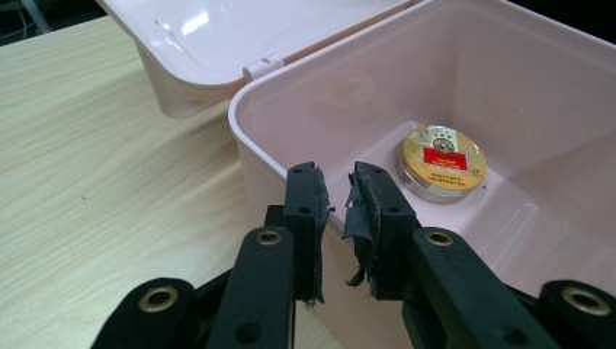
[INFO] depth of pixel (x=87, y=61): 353mm
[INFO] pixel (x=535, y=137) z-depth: 247mm
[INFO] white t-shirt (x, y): not visible
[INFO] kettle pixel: not in this picture
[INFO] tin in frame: yes
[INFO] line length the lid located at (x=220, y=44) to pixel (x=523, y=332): 246mm
